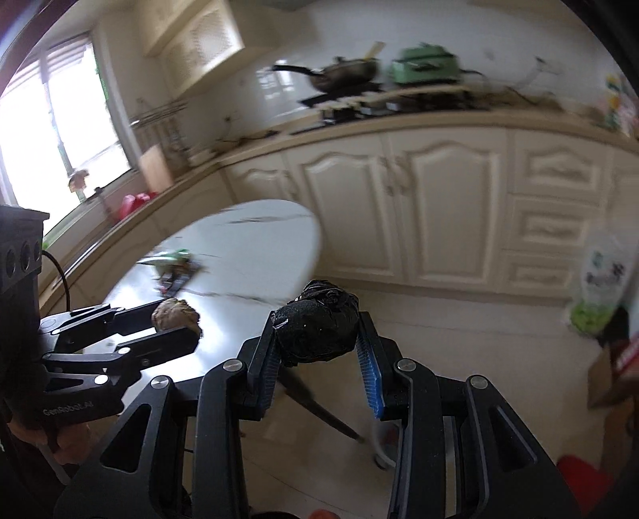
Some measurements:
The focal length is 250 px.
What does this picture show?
A black gripper holds a crumpled black plastic bundle in a kitchen with cream cabinets, a white marble-patterned table and a second gripper at the left.
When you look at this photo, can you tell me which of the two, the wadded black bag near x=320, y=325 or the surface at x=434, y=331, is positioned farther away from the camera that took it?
the surface at x=434, y=331
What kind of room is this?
A kitchen
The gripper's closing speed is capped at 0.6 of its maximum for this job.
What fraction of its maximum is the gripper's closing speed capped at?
0.6 of its maximum
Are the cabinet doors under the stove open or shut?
The cabinet doors under the stove are shut.
